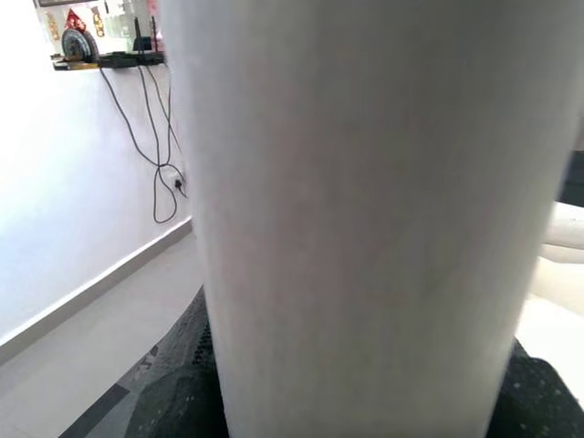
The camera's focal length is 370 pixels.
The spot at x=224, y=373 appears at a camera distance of 6 cm.
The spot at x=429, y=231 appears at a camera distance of 4 cm.
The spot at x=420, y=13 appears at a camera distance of 4 cm.
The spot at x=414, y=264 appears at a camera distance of 5 cm.
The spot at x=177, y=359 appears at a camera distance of 6 cm.
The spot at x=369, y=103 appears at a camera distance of 4 cm.
